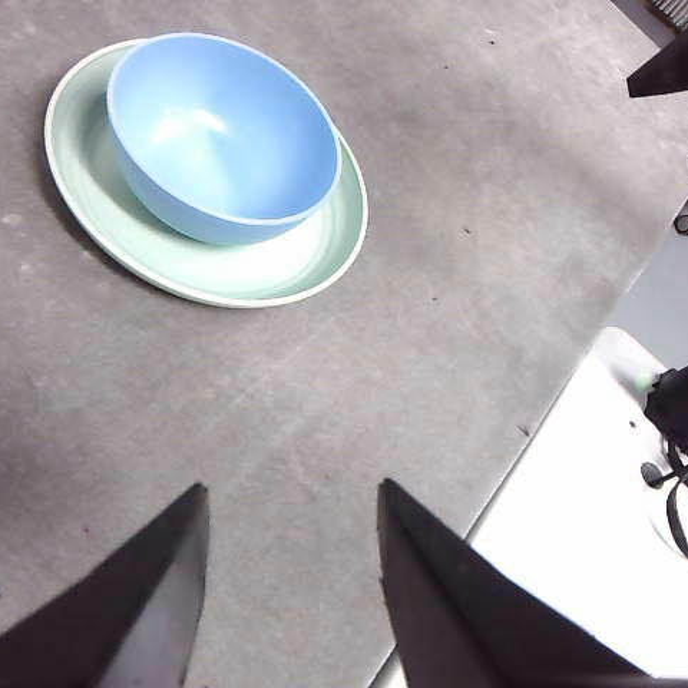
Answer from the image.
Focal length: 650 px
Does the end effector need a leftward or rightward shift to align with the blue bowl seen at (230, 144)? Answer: left
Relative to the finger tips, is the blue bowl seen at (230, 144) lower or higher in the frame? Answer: higher
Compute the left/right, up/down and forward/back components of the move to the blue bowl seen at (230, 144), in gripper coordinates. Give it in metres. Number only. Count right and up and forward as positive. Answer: -0.044, 0.045, 0.344
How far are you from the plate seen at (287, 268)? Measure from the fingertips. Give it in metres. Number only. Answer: 0.298
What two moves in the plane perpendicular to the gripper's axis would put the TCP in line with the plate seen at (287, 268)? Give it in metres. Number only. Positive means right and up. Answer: -0.006, -0.028
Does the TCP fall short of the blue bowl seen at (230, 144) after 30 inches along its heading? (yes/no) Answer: no
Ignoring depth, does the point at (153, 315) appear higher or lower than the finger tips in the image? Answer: higher
